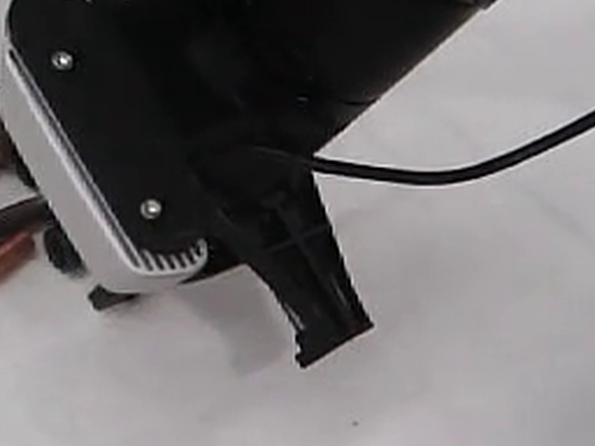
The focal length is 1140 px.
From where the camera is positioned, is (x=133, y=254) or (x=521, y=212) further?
(x=521, y=212)

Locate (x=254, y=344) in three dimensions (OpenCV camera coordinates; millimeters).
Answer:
(-16, 44, 413)

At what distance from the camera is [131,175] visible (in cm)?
28.5

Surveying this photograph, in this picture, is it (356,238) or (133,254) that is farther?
(356,238)

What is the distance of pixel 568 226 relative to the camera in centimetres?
49.6

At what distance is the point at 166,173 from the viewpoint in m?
0.29

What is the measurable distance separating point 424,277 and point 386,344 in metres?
0.04

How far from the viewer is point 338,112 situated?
306 millimetres

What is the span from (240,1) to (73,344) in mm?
153

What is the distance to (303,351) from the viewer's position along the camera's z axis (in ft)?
1.10

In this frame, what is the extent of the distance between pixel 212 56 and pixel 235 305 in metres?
0.14

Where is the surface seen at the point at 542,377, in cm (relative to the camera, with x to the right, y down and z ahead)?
(9.4, 5.9, 44.4)

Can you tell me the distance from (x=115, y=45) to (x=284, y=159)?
0.05 m

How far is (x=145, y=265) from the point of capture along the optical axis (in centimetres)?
28.7

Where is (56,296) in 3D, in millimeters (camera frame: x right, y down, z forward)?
(-85, 26, 400)

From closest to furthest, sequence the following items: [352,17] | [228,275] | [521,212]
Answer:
1. [352,17]
2. [228,275]
3. [521,212]

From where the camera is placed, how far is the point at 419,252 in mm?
462

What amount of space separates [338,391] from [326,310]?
0.09 m

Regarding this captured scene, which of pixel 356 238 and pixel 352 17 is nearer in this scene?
pixel 352 17

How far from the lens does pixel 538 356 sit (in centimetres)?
44.9

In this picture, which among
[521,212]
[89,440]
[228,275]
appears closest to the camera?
[89,440]

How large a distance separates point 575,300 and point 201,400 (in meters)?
0.17

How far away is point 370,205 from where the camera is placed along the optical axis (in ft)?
1.54
